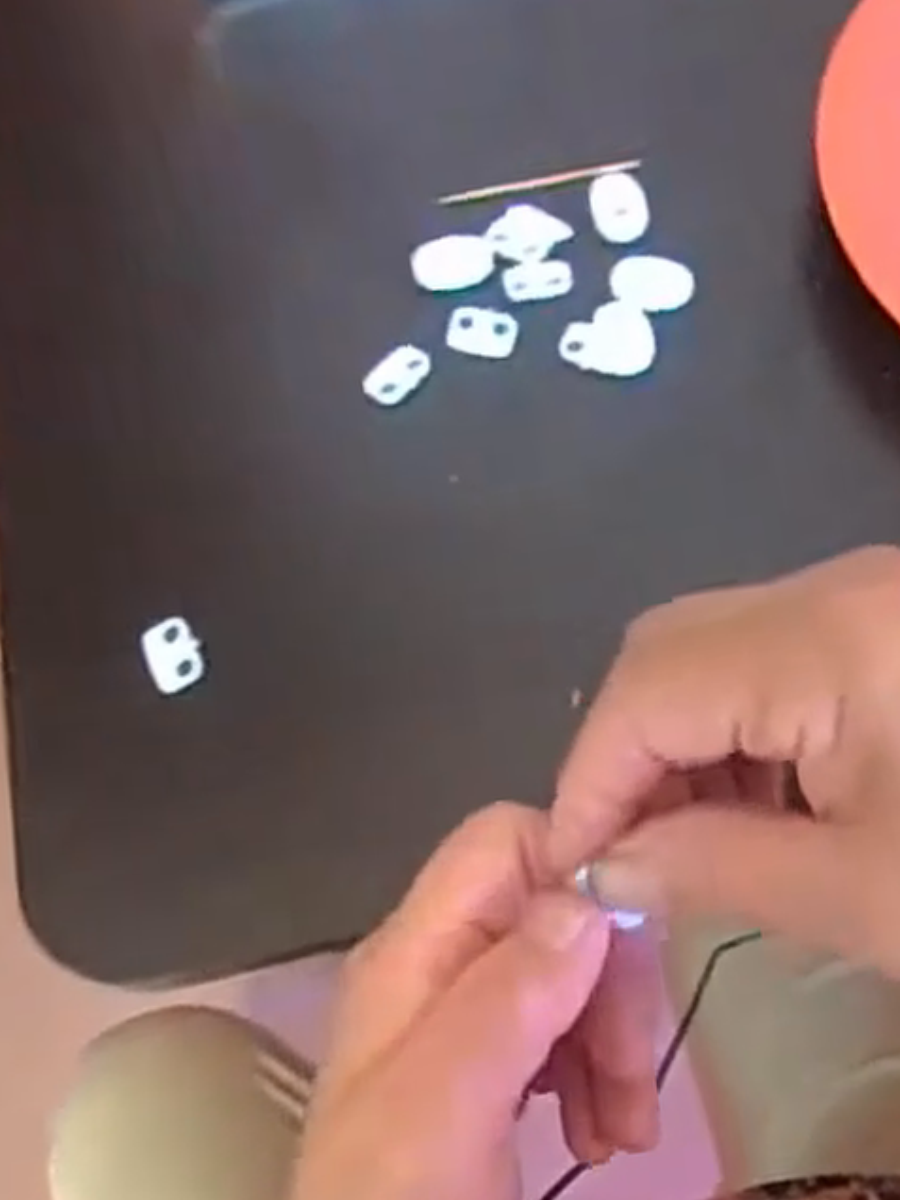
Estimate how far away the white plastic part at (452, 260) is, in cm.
38.2
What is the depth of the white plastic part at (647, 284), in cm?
37.5
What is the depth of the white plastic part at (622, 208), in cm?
38.7
